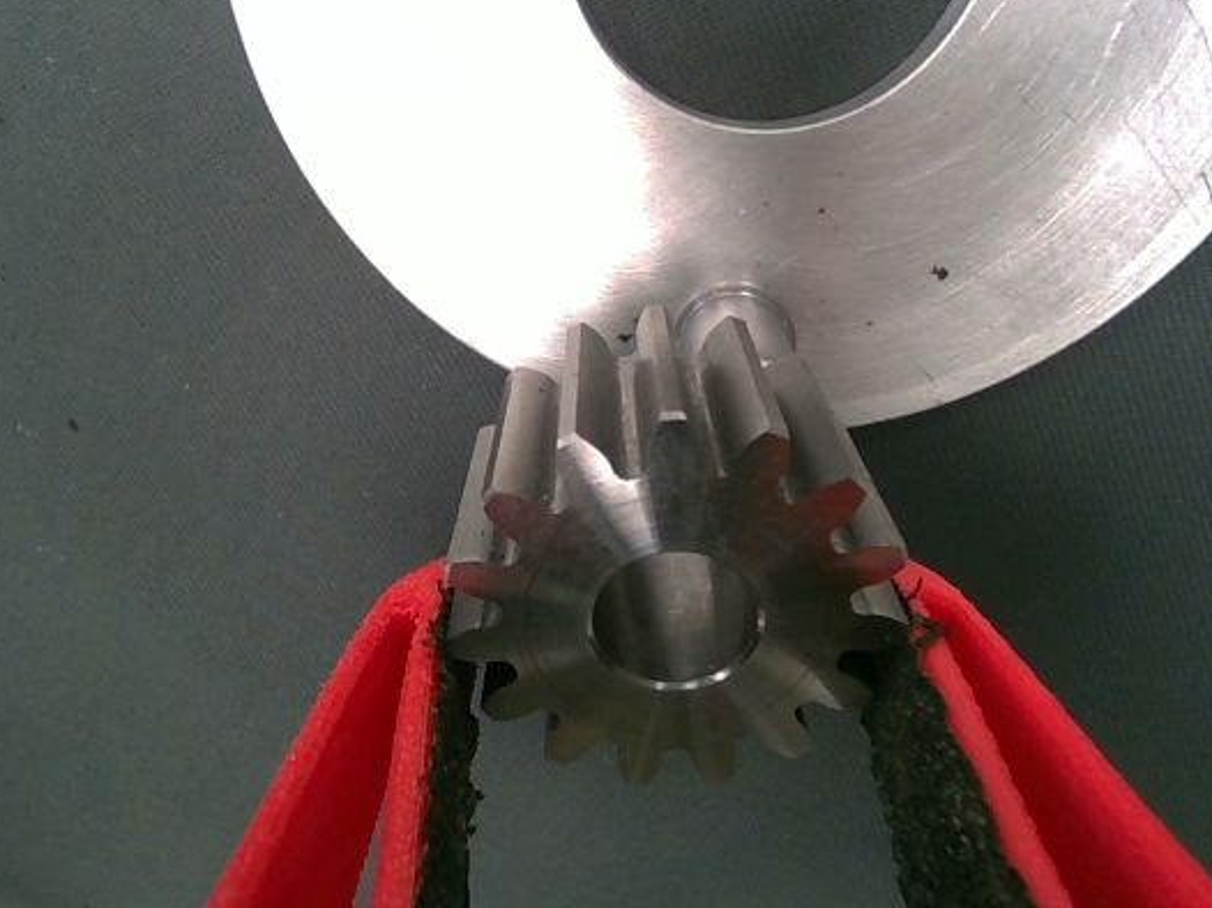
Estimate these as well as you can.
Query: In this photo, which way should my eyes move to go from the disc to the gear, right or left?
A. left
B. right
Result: A
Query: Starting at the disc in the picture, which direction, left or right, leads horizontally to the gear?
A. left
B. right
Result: A
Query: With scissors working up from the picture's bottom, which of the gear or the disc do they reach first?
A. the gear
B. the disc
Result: A
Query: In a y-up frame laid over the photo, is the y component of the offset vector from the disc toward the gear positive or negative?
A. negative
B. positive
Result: A
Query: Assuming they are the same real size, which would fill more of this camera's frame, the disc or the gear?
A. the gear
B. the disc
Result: A
